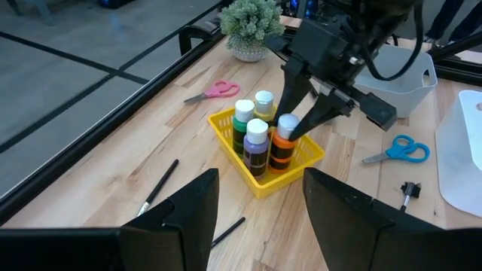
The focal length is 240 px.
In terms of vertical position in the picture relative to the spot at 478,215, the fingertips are further up.
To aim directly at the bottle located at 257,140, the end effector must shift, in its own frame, down.
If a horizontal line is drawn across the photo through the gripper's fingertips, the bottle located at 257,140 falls above it.
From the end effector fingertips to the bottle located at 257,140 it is 0.199m.
